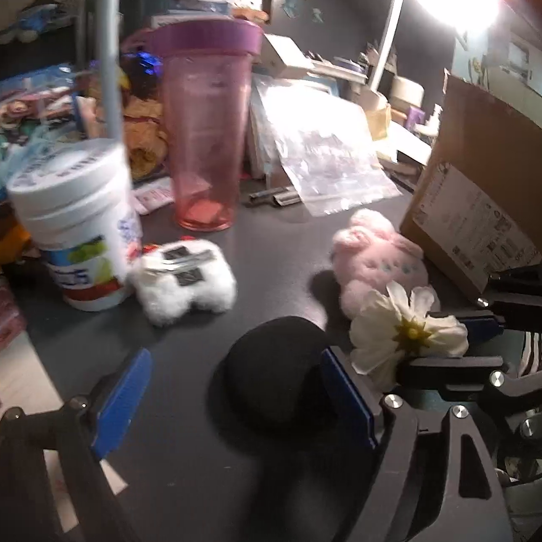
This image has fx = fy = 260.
> Claim one: the white jar at (77, 231) sits left of the black foam ball at (271, 374). Claim two: the white jar at (77, 231) sits right of the black foam ball at (271, 374). Which claim is false, the first claim or the second claim?
the second claim
> For the white jar at (77, 231) to have a larger x coordinate than the white fluffy pouch at (187, 286), which way must the x-axis increase across the image: left or right?
left
> After mirroring the image left-to-right, would the black foam ball at (271, 374) sit to the right or left of the white fluffy pouch at (187, 286)?
left
